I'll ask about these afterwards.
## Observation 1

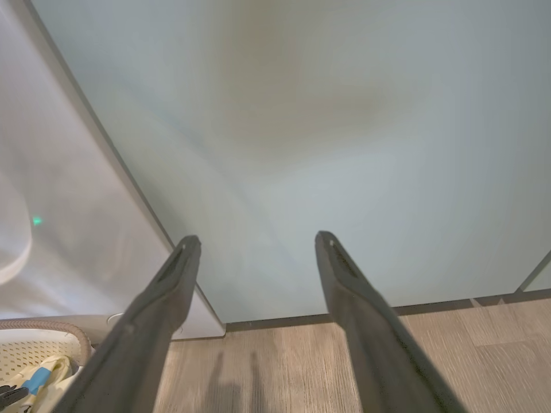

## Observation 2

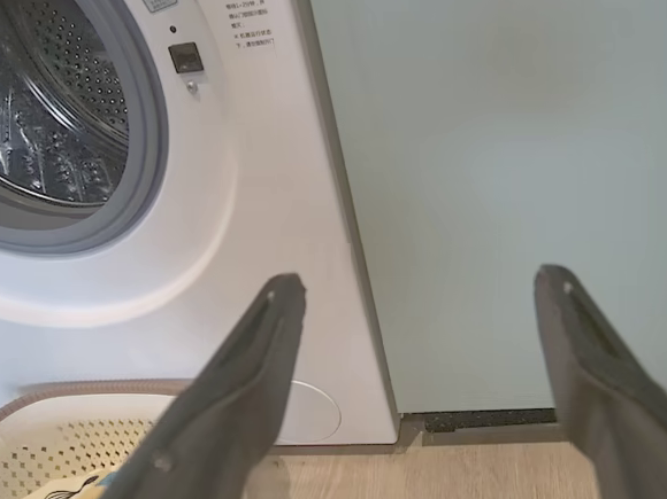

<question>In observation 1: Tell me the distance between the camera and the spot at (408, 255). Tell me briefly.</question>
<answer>It's about 319 millimeters away.</answer>
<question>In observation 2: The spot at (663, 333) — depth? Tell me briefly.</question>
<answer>Somewhere near 502 millimeters.</answer>
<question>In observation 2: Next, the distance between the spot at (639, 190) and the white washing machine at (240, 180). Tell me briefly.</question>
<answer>About 328 millimeters, straight-line.</answer>
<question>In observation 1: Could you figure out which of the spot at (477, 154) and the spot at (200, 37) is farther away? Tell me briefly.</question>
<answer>the spot at (477, 154)</answer>
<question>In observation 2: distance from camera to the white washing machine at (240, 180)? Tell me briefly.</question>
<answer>The white washing machine at (240, 180) sits about 486 millimeters away.</answer>
